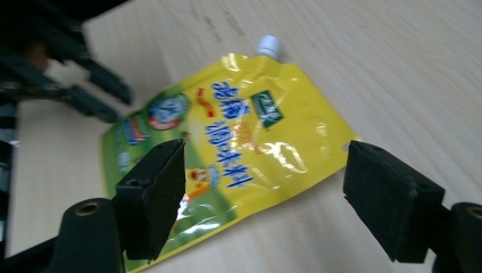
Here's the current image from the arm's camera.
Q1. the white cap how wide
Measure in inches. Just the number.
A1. 0.8

